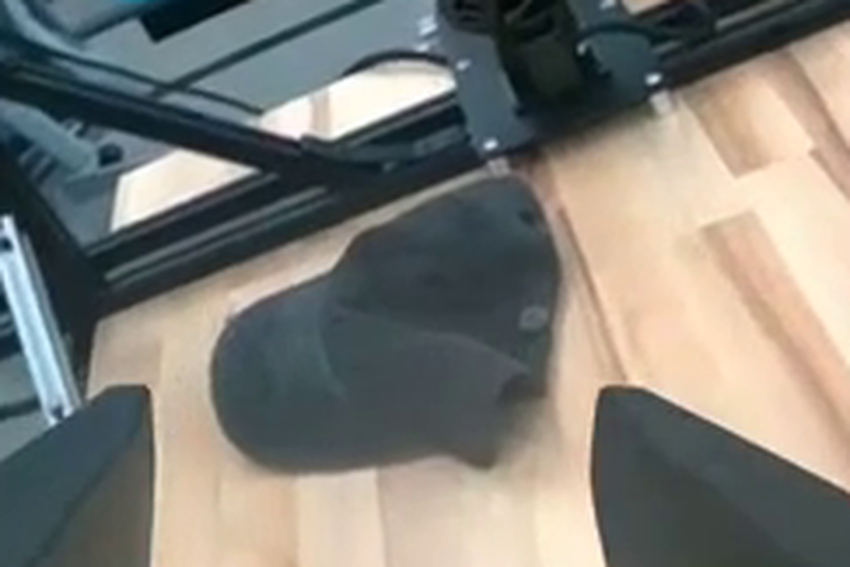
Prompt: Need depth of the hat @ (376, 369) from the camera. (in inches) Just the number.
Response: 23.6

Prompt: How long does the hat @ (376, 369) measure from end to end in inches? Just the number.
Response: 7.6

